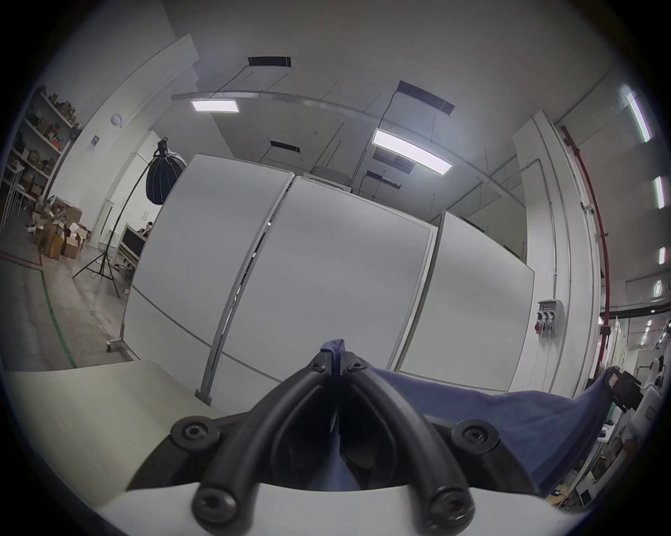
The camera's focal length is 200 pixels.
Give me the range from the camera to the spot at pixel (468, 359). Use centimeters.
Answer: 106.2 cm
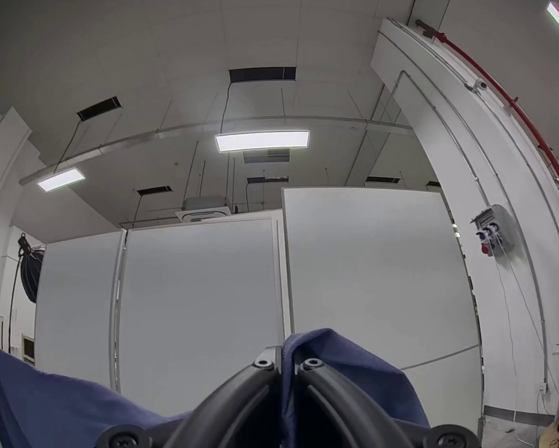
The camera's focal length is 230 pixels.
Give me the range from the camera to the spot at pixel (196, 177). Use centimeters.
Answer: 654.3 cm
